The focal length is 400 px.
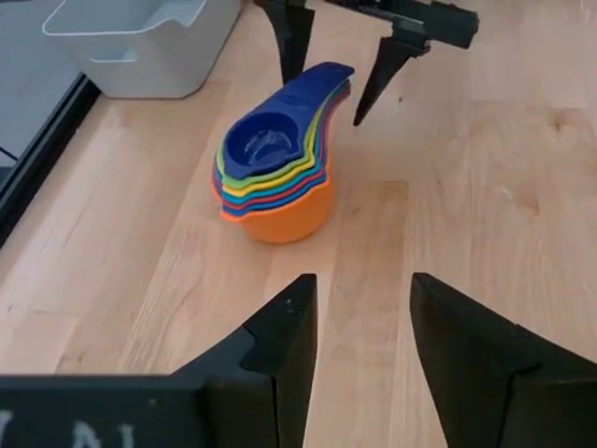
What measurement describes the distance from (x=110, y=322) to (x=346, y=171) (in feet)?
0.700

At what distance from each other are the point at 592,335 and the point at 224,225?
263mm

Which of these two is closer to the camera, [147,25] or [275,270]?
[275,270]

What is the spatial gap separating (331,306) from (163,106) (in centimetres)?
28.8

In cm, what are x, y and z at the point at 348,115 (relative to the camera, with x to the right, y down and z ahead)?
(4.6, -9.8, 36.2)

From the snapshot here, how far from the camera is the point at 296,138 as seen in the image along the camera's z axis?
0.866 ft

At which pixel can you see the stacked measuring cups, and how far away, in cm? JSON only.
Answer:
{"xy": [275, 174], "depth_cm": 25.7}

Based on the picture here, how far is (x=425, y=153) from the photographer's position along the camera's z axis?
1.052ft

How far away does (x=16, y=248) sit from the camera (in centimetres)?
36.7

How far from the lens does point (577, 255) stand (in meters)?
0.248

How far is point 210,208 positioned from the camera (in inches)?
13.45

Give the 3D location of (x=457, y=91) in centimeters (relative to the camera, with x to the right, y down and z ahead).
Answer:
(14.1, -11.8, 34.8)

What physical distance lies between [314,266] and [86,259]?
0.193m

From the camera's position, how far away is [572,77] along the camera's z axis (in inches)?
12.87

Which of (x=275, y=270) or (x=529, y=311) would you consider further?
(x=275, y=270)

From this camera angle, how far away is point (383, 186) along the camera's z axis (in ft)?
1.027

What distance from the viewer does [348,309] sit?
0.267 meters
